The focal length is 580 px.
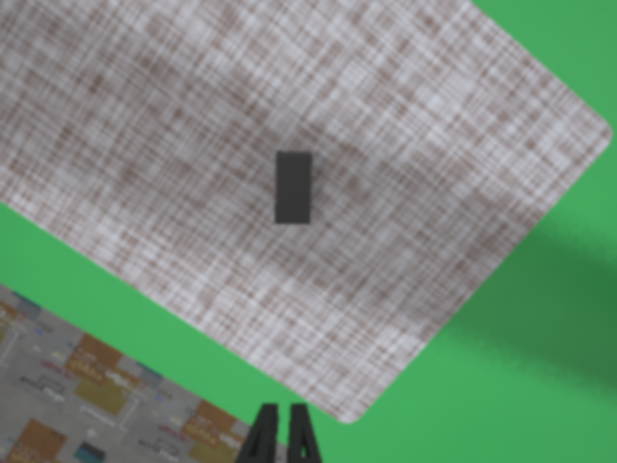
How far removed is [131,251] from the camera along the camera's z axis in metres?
0.477

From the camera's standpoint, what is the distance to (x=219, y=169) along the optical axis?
458 millimetres

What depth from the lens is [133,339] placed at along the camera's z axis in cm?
50.2

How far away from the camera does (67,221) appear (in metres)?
0.469

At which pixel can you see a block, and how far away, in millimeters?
(293, 187), 438 millimeters

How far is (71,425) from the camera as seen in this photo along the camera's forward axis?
1.615 meters

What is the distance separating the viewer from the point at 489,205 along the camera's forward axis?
18.46 inches

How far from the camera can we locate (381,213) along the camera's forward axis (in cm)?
47.0

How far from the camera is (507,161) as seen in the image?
18.06 inches
